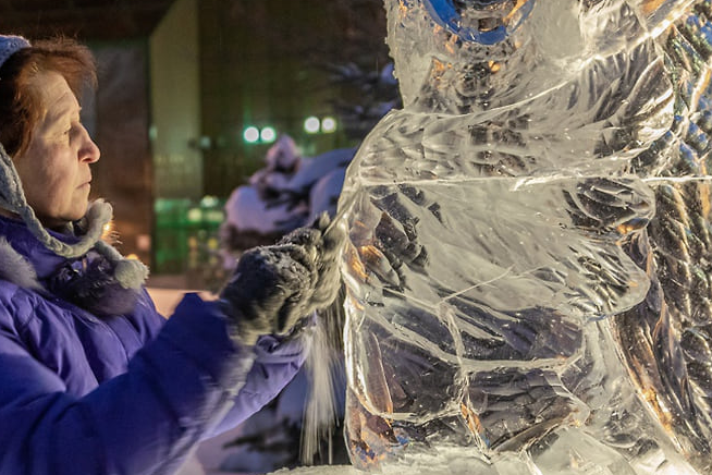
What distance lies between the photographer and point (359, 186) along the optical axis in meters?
1.65

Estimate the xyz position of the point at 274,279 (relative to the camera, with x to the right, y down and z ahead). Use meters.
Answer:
(-0.09, 0.05, 1.29)

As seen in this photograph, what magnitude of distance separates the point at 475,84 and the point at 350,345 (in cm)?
44

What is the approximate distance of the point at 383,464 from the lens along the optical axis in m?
1.66

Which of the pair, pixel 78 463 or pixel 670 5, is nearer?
pixel 78 463

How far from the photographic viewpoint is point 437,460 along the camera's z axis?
165 centimetres

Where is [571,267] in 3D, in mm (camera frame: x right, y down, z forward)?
(317, 44, 1654)

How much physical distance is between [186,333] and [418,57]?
672 millimetres

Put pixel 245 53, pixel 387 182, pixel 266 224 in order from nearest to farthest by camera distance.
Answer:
pixel 387 182
pixel 266 224
pixel 245 53

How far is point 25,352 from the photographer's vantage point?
132cm

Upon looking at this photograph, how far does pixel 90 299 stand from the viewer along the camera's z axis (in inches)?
60.7

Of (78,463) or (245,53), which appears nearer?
(78,463)

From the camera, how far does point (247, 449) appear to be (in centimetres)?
611

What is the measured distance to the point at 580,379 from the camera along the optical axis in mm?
1686

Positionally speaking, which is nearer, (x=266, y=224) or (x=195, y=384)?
(x=195, y=384)

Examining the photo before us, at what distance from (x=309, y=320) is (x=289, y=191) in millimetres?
4499

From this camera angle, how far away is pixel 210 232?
14.7 metres

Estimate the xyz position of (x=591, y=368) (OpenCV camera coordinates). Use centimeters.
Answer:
(36, 20, 170)

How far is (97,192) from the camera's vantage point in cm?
219

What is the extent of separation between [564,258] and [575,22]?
38 cm

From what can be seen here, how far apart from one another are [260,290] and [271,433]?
500 cm

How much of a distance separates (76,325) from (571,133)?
77cm

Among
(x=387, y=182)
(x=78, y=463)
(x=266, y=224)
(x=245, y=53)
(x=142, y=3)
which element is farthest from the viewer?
(x=245, y=53)
